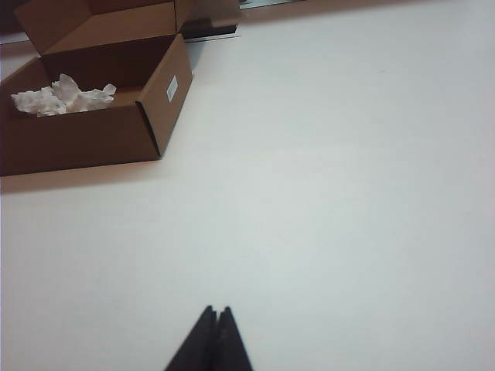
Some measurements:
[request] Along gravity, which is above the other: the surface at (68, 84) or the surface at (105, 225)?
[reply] It's the surface at (68, 84).
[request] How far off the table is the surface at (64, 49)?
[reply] Its height is 2.3 inches.
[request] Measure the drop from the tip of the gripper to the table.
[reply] The tips are 4.1 inches up.
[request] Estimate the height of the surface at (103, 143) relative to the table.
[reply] It's 1.0 inches up.
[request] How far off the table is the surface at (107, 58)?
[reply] It's 1.6 inches up.
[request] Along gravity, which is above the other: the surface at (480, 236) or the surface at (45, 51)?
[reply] It's the surface at (45, 51).
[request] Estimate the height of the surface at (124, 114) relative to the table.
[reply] Its height is 2.1 inches.
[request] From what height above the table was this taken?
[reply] The camera is at 7.6 inches.
